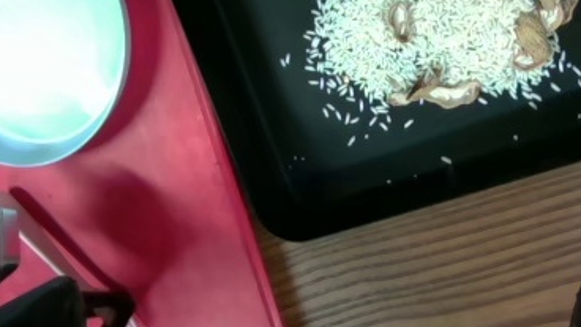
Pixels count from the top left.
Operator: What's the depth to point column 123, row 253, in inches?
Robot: 15.4 inches
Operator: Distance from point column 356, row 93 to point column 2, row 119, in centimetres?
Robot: 26.5 centimetres
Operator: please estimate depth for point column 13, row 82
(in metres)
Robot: 0.380 metres
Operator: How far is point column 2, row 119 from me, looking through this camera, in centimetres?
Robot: 39.0 centimetres
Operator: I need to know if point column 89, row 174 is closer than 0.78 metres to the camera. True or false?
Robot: True
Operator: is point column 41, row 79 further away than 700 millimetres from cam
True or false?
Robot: False
